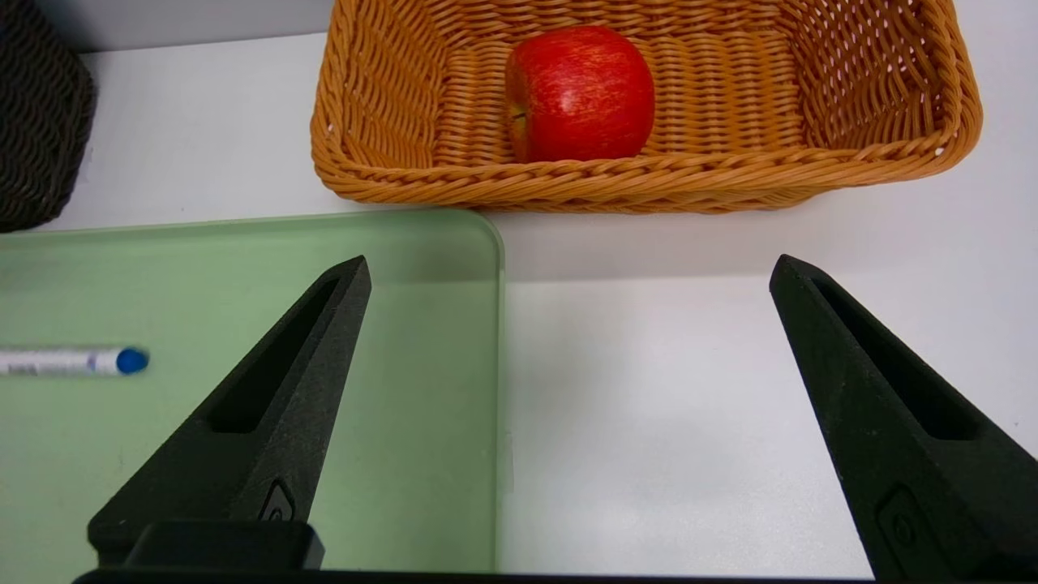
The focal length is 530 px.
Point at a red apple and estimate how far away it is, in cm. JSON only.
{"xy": [581, 94], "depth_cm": 24.5}
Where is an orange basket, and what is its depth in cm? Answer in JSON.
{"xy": [648, 174], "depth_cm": 22.4}
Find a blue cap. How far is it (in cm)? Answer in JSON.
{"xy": [132, 360], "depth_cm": 31.2}
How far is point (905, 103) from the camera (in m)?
0.243
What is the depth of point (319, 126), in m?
0.252
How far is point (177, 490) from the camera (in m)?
0.061
